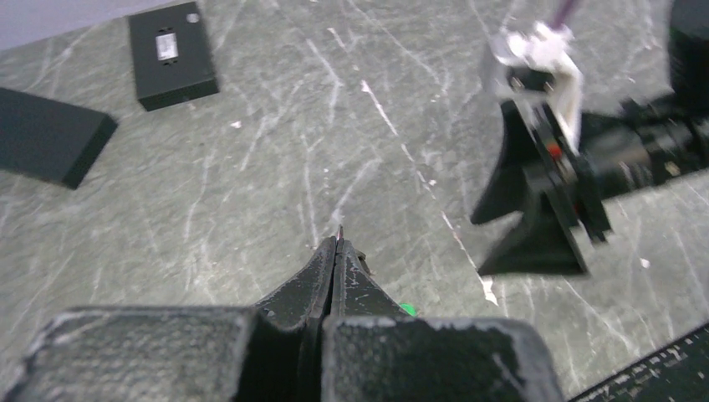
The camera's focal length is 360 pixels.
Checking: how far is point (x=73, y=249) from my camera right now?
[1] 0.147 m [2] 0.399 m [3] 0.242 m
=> [2] 0.399 m
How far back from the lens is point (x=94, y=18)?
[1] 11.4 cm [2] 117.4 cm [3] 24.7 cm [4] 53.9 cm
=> [4] 53.9 cm
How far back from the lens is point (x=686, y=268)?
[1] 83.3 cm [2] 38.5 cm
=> [2] 38.5 cm
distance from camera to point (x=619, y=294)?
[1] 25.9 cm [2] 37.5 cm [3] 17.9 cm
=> [2] 37.5 cm
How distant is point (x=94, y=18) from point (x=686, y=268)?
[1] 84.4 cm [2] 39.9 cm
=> [1] 84.4 cm
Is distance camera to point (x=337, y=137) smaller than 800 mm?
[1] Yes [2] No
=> [1] Yes
